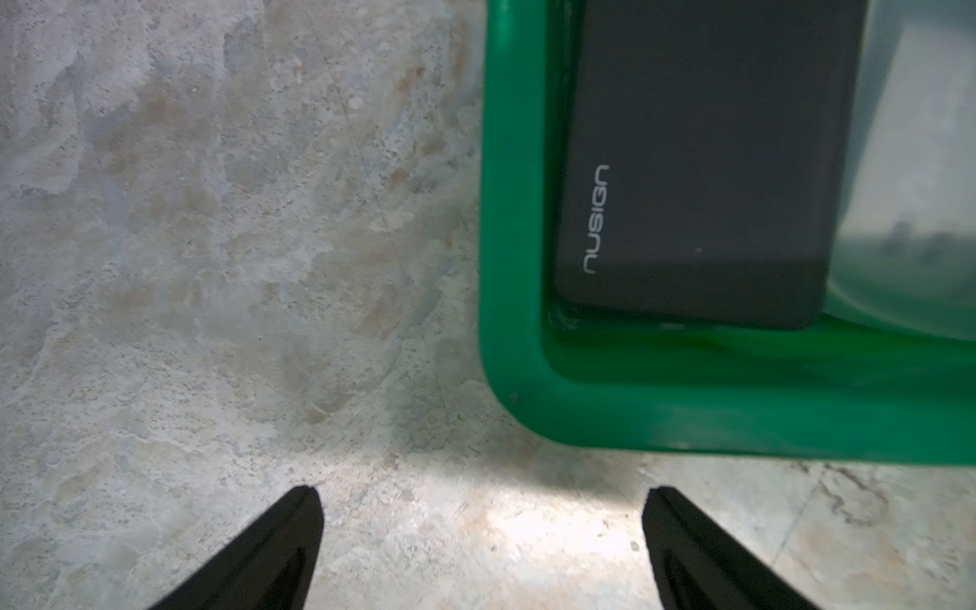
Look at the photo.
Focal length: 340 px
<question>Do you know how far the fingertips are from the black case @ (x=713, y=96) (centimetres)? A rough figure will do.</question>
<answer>about 12 centimetres</answer>
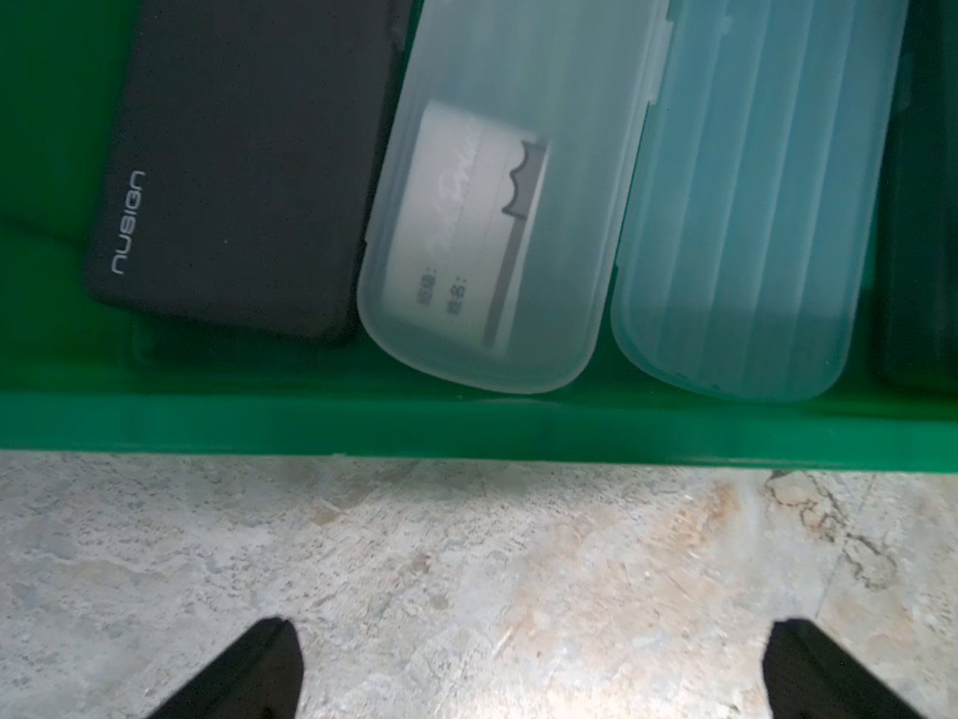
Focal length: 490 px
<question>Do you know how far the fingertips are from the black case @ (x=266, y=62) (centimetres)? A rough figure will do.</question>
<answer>about 16 centimetres</answer>
